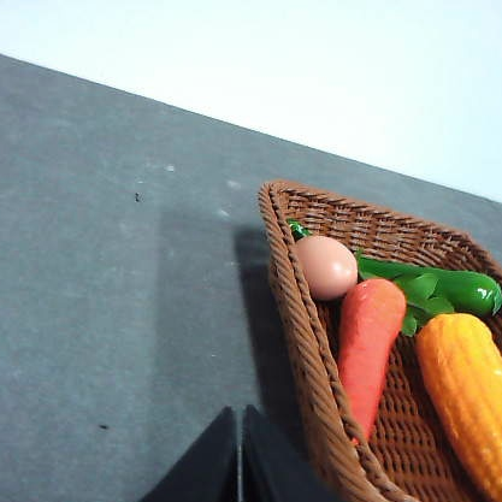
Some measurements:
Which of the red-orange carrot-like vegetable near 371,349 and the brown wicker basket near 316,397 has the smaller distance to the fingertips? Answer: the brown wicker basket
How far forward must the end effector still travel before its fingertips draw even with the green pepper near 441,289? Answer: about 262 mm
In this picture, the orange-yellow corn near 486,419 is left of the gripper or right? Answer: right
In image terms, is the green pepper near 441,289 left of the end effector? Answer: no
Along the tool's pointing axis, how far past the tip is the orange-yellow corn near 486,419? Answer: about 134 mm
